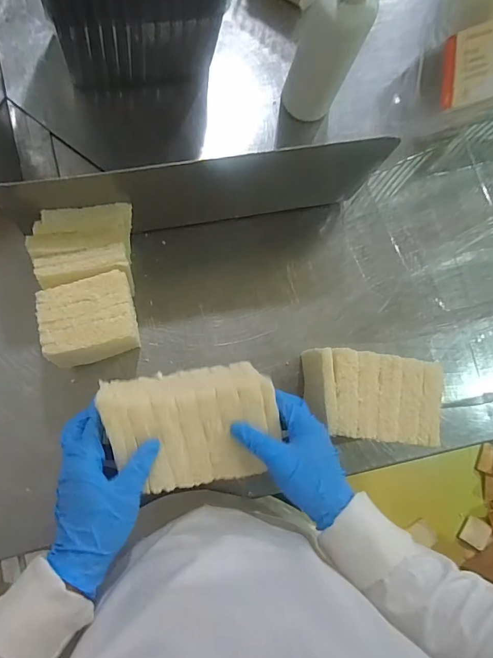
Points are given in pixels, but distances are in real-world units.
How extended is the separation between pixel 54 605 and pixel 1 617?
4.1 centimetres

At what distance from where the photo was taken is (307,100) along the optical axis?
0.613m

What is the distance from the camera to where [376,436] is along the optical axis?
1.486ft

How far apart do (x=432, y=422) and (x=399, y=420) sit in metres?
0.039

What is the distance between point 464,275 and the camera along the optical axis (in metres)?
0.620

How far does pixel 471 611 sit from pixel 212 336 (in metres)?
0.378

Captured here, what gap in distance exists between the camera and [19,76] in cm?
54.2

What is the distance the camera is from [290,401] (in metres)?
0.422

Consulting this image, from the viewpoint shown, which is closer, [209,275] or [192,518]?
[192,518]

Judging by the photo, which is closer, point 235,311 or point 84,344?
point 84,344

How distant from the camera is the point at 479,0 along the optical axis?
0.600m

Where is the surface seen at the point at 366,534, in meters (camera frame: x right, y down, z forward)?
(0.101, 0.179, 0.342)

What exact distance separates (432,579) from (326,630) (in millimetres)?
134

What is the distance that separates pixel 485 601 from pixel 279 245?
1.472 ft

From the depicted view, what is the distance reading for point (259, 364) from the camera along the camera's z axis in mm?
533

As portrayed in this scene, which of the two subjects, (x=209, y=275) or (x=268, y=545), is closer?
(x=268, y=545)

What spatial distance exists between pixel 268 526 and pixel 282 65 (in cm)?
62.4

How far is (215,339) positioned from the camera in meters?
0.536

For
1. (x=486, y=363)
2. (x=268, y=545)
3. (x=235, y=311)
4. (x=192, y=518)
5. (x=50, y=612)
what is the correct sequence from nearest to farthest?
1. (x=50, y=612)
2. (x=268, y=545)
3. (x=192, y=518)
4. (x=235, y=311)
5. (x=486, y=363)

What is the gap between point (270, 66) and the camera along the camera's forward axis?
25.73 inches

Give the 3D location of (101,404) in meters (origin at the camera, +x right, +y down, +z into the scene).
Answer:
(-0.133, 0.070, 0.353)

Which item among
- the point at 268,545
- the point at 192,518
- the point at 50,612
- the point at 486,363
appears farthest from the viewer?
the point at 486,363

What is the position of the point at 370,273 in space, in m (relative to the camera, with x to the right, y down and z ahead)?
(0.163, -0.067, 0.597)
